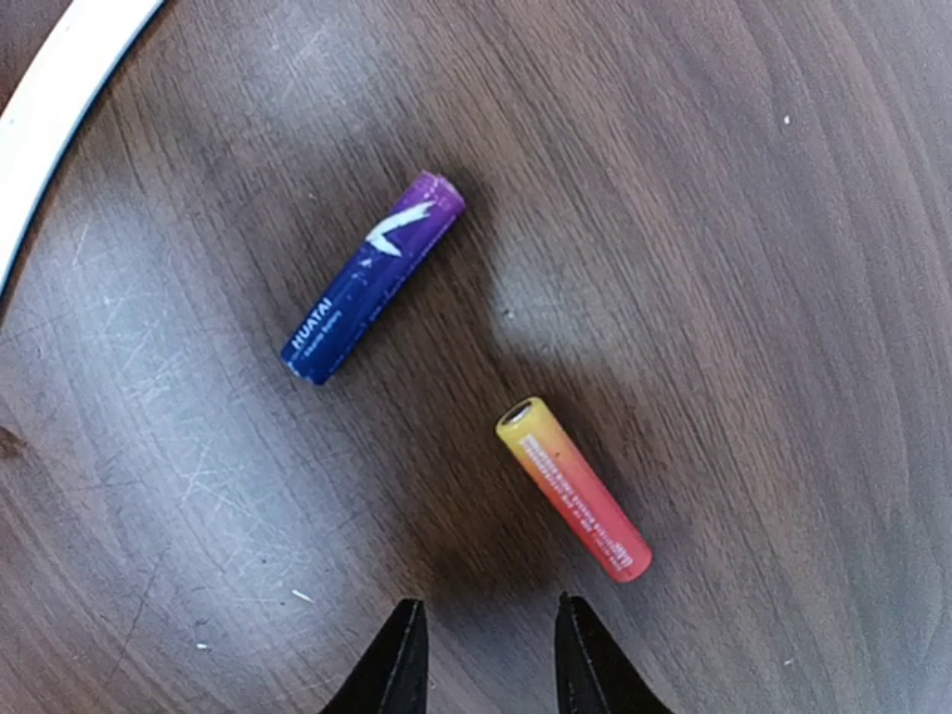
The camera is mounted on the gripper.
Side to side, the width of the purple battery at <372, 277> is about 10mm.
Tip to tip, the purple battery at <372, 277> measures about 43mm.
The z-distance from the camera to the red battery at <574, 490> is 93mm.
